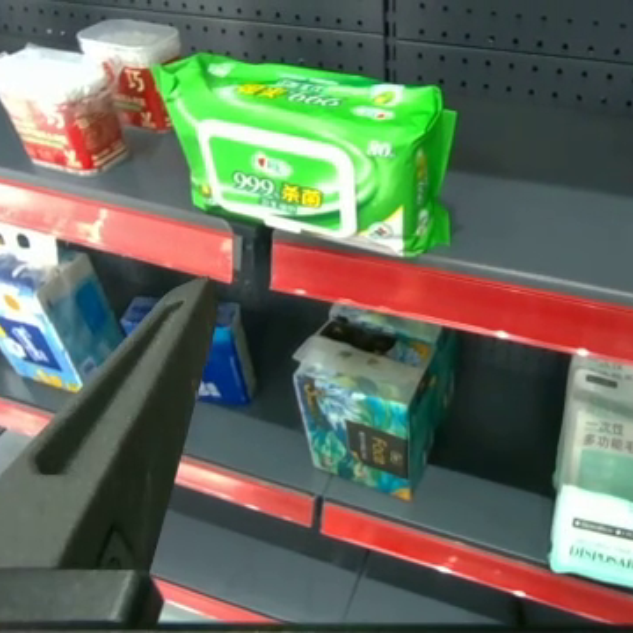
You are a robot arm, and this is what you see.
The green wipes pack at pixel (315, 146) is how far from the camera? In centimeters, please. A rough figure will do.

36 cm

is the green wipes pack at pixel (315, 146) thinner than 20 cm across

Yes

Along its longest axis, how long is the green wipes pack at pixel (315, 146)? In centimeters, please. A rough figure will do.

18 cm

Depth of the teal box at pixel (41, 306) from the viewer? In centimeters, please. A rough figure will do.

72 cm

